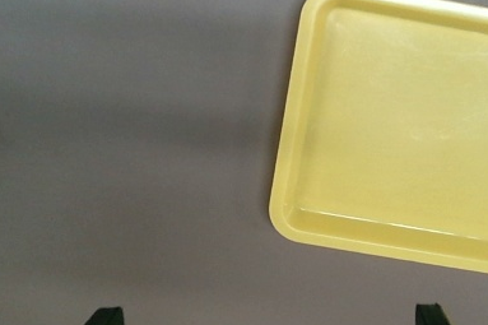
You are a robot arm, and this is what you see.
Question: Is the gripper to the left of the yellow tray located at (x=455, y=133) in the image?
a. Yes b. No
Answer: a

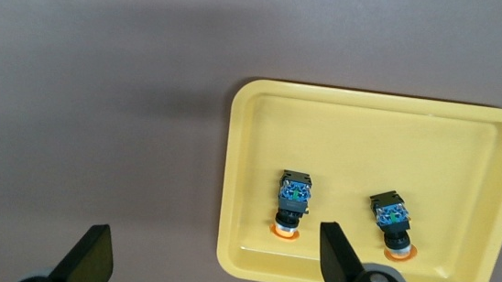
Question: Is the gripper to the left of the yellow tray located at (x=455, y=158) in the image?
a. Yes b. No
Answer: a

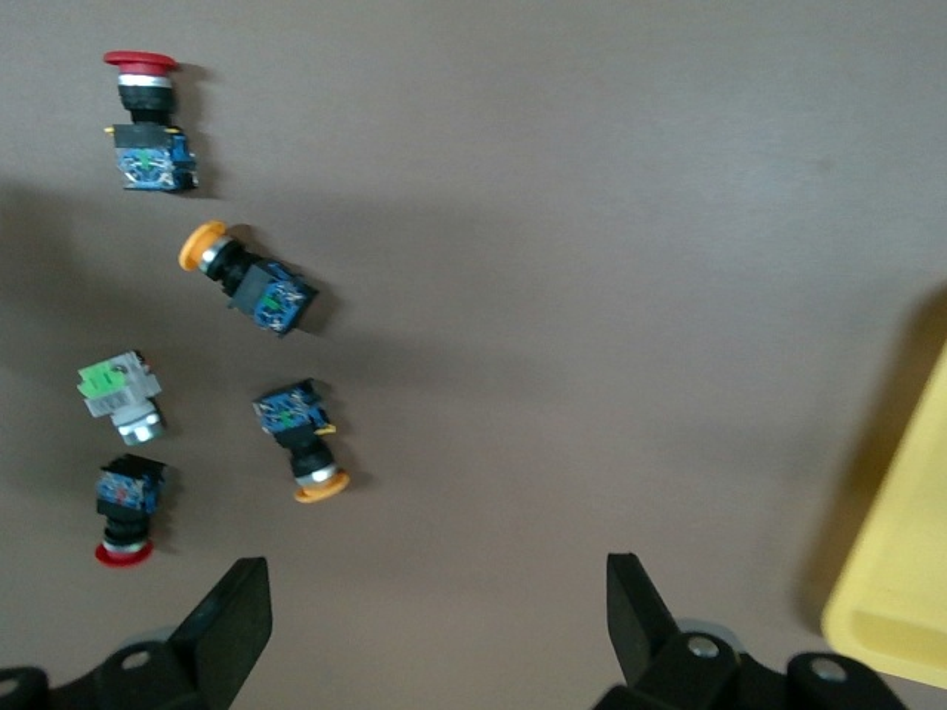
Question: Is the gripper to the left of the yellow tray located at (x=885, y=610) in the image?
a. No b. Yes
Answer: b

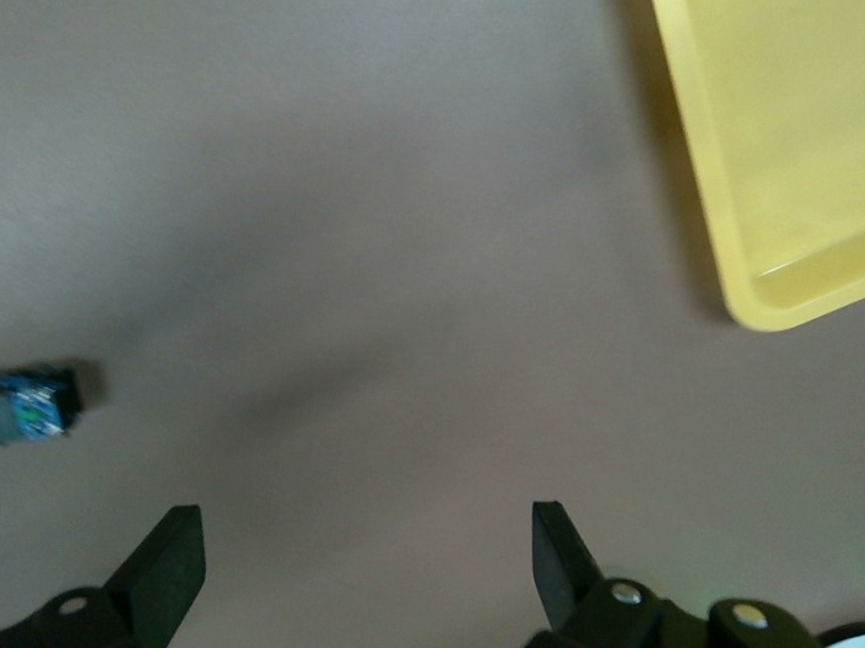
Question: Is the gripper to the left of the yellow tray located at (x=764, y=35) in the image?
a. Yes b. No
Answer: a

